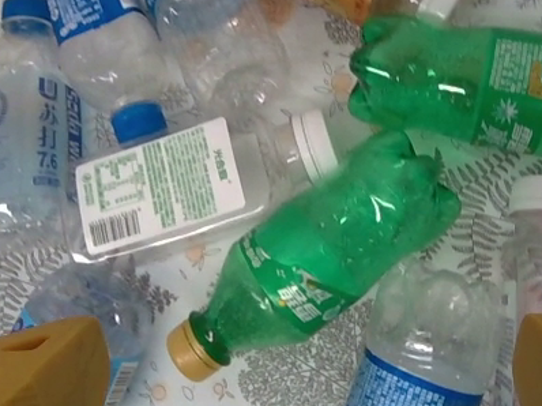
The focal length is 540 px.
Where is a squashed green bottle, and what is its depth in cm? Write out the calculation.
Position in the image: (327, 251)
Edges: (201, 343), (437, 161)
Apparent span = √((437 − 201)² + (343 − 161)²) = 298 px
True span ≈ 14.4 cm
Depth = focal length × true span / apparent span = 540 × 14.4 / 298 = 26.1 cm
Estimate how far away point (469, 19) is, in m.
0.325
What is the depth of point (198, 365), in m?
0.261
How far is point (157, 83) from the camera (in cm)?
32.6
